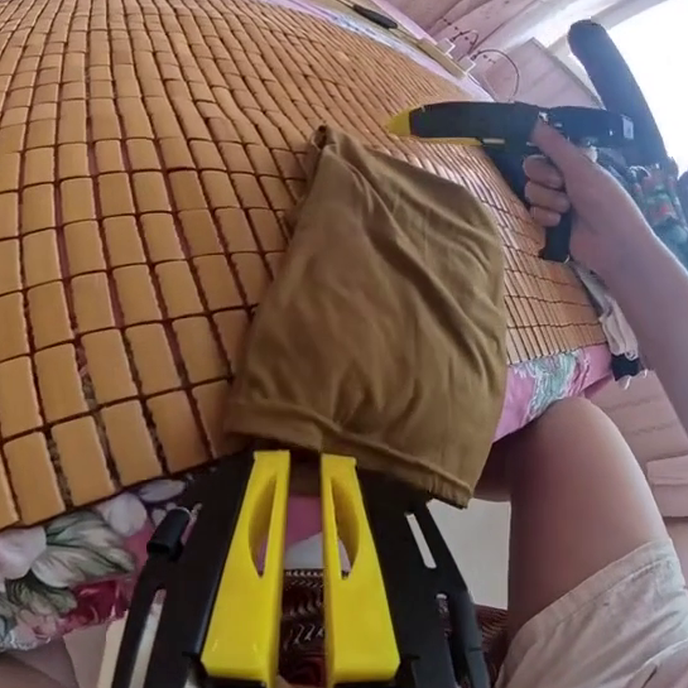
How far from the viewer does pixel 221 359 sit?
18.0cm

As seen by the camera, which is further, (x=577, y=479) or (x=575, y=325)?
(x=575, y=325)

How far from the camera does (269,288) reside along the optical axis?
0.196m

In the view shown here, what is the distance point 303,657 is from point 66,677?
0.208m

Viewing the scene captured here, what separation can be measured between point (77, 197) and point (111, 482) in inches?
6.68

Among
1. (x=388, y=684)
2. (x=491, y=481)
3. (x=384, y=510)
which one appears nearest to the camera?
(x=388, y=684)

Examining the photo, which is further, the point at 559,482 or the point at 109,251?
the point at 559,482

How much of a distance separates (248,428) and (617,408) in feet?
5.659

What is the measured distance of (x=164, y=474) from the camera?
0.141 m

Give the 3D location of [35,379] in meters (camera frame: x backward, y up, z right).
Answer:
(-0.127, -0.006, -0.140)

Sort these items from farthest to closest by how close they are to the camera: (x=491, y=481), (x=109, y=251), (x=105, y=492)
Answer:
(x=491, y=481), (x=109, y=251), (x=105, y=492)

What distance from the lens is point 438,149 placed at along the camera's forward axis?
507mm

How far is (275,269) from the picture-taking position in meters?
0.224

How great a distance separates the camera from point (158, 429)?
0.148 meters

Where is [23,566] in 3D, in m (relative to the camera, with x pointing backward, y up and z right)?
(-0.093, -0.085, -0.142)

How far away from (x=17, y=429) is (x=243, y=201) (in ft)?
0.638

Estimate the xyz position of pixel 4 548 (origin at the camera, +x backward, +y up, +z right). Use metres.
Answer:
(-0.090, -0.075, -0.147)

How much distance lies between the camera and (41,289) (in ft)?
0.471

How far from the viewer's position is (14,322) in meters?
0.130

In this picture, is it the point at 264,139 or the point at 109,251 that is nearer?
the point at 109,251

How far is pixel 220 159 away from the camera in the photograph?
0.246 meters

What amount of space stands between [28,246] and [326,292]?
167 millimetres

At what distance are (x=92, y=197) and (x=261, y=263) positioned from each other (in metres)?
0.114
